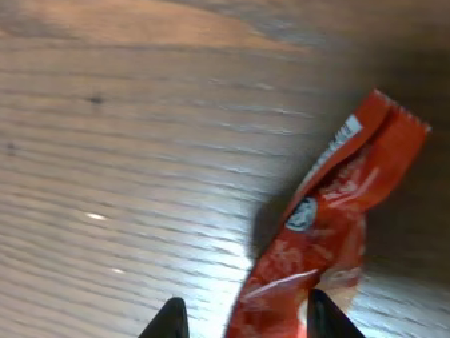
Input: Which half, top or bottom, does the packet at (x=310, y=259) occupy after the frame is given a three-quarter turn clockwise?
Output: top
Input: Which image half, right or left, should the arm drop a lid in so it shares a side with the packet at (x=310, y=259)?
Output: right
